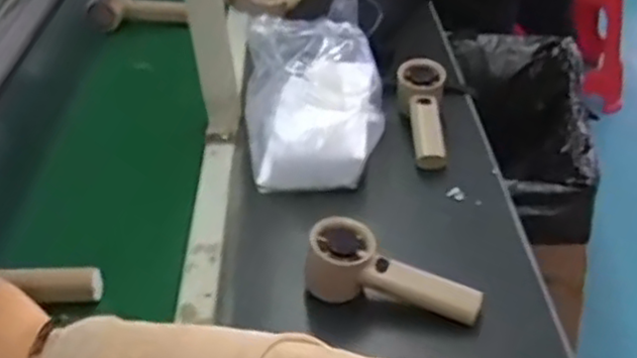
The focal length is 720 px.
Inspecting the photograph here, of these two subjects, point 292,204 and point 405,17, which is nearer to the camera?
point 292,204

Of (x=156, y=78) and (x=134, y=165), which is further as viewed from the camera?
(x=156, y=78)

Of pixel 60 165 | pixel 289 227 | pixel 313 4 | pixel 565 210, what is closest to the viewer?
pixel 289 227

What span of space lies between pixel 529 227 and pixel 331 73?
39.3 cm

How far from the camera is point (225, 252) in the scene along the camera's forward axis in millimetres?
711

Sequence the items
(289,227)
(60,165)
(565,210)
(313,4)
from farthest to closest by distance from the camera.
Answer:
(313,4) → (565,210) → (60,165) → (289,227)

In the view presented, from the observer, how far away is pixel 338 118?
2.524ft

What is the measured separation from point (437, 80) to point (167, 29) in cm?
48.1

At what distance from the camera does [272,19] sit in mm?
1016

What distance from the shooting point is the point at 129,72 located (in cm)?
103.5

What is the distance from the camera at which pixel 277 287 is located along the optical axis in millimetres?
685

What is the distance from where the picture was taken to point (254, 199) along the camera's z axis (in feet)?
2.559

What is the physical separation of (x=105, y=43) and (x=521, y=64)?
75.0 cm

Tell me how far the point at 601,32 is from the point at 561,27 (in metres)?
0.150

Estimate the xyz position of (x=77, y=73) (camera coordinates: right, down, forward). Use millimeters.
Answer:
(-346, -154, 1064)

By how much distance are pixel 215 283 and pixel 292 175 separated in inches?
5.99

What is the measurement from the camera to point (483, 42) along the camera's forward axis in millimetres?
1358

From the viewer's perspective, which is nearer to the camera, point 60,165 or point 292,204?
point 292,204

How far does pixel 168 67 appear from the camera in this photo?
106.6 cm

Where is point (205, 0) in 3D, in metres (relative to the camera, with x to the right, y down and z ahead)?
(-0.121, -0.195, 0.788)

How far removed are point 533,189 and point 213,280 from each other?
20.36 inches

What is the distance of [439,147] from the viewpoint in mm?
814

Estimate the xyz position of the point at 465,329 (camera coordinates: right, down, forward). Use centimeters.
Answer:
(13.2, 13.3, 63.4)
